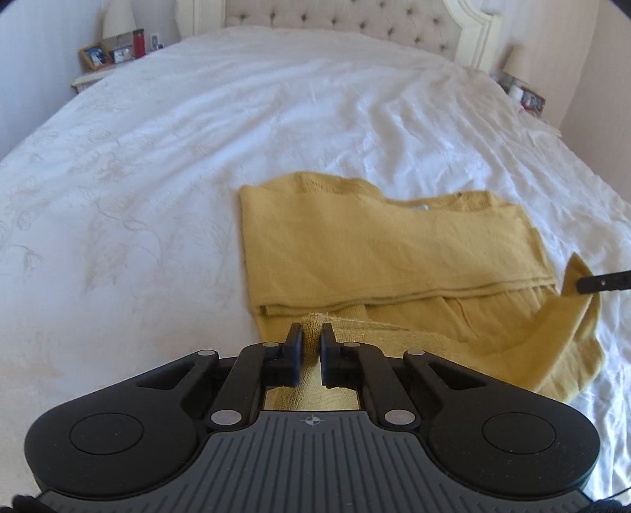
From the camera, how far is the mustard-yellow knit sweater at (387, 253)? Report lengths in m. 0.299 m
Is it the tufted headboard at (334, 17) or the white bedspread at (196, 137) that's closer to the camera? the white bedspread
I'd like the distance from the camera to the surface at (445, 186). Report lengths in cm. 41.3 cm
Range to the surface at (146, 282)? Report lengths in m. 0.243 m
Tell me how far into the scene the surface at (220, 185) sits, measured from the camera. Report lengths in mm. 341 mm
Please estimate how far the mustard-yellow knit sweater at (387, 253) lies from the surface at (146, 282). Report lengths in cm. 24.0 cm
